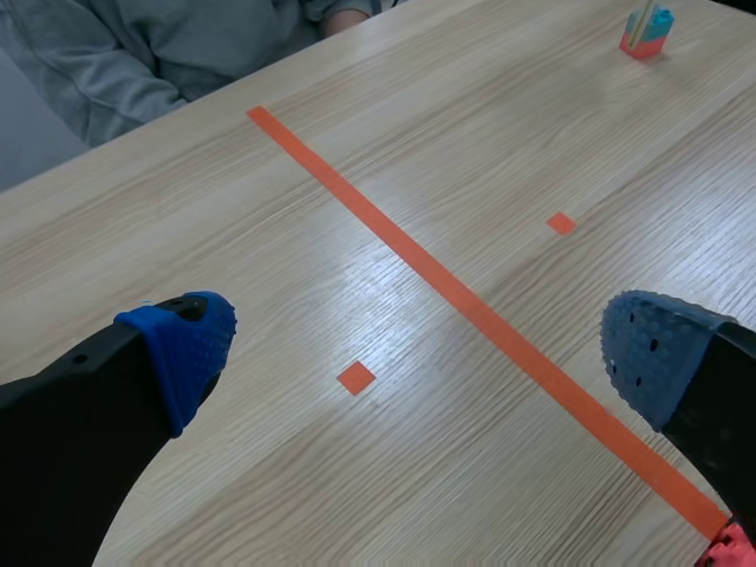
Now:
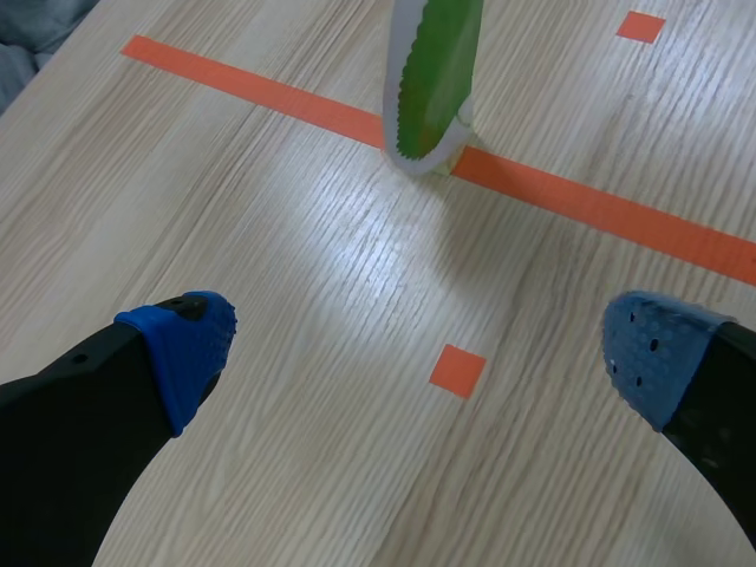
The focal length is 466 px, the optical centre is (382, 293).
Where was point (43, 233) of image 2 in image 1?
[145, 201]
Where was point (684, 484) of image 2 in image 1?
[454, 490]
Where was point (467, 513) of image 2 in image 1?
[322, 460]
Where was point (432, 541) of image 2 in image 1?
[294, 469]
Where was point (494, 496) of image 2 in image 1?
[342, 457]
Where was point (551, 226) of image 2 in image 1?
[452, 317]
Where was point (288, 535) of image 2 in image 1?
[210, 434]
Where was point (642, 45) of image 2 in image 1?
[557, 234]
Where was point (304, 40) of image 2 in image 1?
[361, 150]
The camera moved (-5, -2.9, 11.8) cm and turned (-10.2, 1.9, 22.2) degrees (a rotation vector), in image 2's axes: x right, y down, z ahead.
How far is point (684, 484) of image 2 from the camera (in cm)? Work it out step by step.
In image 1: (454, 490)
Lens distortion: small
Without the rotation = (454, 490) rotated by (10.2, -1.9, -22.2) degrees = (485, 363)
Parallax in x = 485 − 684 = -199 px
Pixels from centre = 485 − 382 = 103 px
Depth = (focal length × move right − pixels from centre × move ahead) ÷ parallax = (466 × (-5) − 103 × 11.8) ÷ (-199) = (-2330 − 1215.4) ÷ (-199) = -3545.4 ÷ (-199) = 17.8 cm
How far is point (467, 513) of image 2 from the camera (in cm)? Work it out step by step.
In image 1: (322, 460)
Lens distortion: small
Without the rotation = (322, 460) rotated by (10.2, -1.9, -22.2) degrees = (359, 386)
Parallax in y = 386 − 513 = -127 px
Pixels from centre = 386 − 293 = 93 px
Depth = (focal length × move down − pixels from centre × move ahead) ÷ parallax = (466 × (-2.9) − 93 × 11.8) ÷ (-127) = (-1351.4 − 1097.4) ÷ (-127) = -2448.8 ÷ (-127) = 19.3 cm
